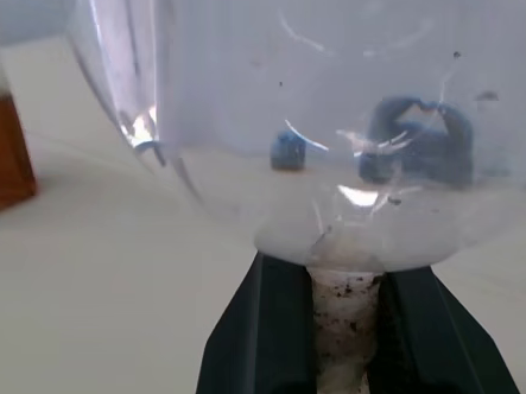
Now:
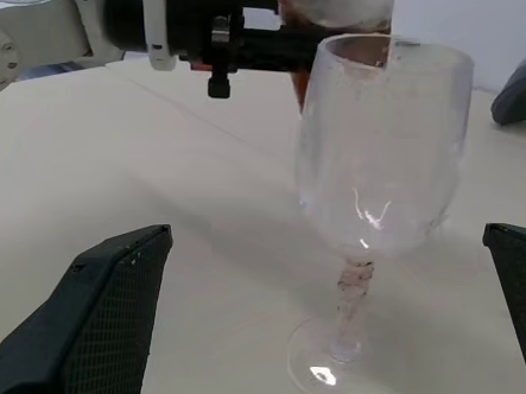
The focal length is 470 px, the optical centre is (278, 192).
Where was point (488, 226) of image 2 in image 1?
on the gripper
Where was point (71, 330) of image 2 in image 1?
on the gripper
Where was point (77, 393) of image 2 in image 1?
on the gripper
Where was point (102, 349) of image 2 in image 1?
on the gripper
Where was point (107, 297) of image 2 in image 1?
on the gripper
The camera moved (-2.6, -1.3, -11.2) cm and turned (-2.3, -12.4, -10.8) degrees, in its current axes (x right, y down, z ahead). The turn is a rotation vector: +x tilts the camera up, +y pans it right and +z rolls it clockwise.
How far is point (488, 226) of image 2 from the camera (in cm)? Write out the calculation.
In image 1: it moves with the camera, so can't triangulate
Depth by eye ≈ 10.6 cm
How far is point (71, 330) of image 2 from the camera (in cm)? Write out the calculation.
In image 1: it moves with the camera, so can't triangulate
Depth by eye ≈ 6.2 cm
